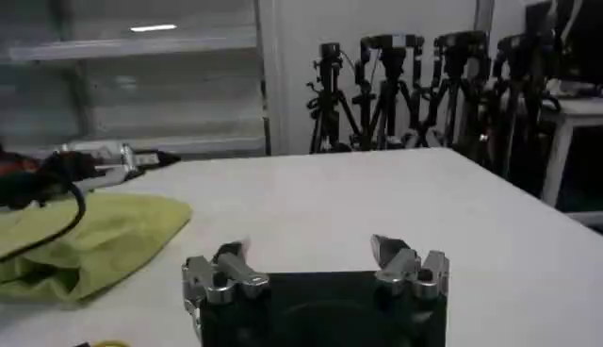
Tell me the distance from the camera to the surface at (248, 147). (in m) No need to be exact. Answer in a sentence. -> The surface at (248, 147) has a depth from the camera of 1.2m.
please estimate depth for the surface at (62, 34)
(in m) No need to be exact. Answer in a sentence. -> Relative to the camera, the surface at (62, 34) sits at a depth of 1.4m.
More than 3m between the camera and the surface at (44, 124)? Return a boolean. -> False
